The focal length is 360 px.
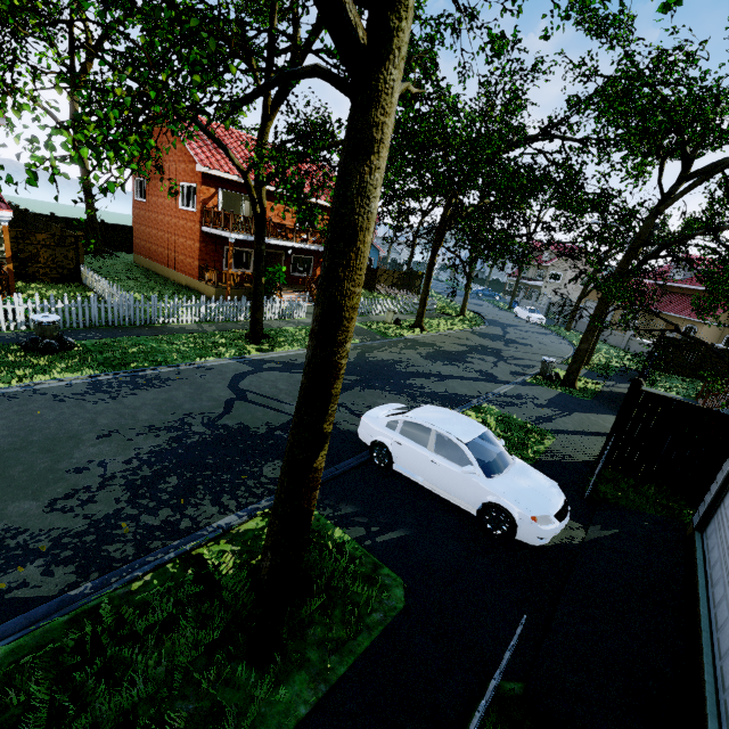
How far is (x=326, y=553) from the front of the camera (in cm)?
583

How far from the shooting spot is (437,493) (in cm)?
743

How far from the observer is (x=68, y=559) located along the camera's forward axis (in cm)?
504

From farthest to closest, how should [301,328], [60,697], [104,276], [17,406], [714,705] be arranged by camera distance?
[104,276]
[301,328]
[17,406]
[714,705]
[60,697]

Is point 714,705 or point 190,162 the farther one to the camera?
point 190,162

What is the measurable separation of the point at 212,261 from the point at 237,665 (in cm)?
2094

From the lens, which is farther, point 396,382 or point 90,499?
point 396,382

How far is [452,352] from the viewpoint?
20.0 m

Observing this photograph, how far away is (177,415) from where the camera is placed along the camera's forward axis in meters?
8.98

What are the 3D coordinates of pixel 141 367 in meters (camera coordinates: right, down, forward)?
(-6.86, 0.09, 11.23)

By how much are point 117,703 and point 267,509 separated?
9.85 ft

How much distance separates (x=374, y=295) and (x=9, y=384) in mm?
26976

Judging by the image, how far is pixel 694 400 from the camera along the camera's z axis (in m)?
18.8

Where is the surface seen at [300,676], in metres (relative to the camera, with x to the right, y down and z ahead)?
(-0.73, 3.53, 4.13)

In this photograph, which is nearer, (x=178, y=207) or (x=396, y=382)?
(x=396, y=382)

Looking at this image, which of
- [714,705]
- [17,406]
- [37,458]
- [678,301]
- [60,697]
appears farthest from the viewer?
[678,301]

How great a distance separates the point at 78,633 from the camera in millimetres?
4203

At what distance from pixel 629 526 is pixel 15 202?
10119 centimetres

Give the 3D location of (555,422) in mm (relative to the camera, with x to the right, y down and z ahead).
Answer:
(6698, 2020, 12797)

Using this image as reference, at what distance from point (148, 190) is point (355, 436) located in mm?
23811

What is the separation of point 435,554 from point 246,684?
10.9ft

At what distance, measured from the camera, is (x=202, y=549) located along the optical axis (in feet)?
18.3

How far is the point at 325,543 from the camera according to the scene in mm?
6012
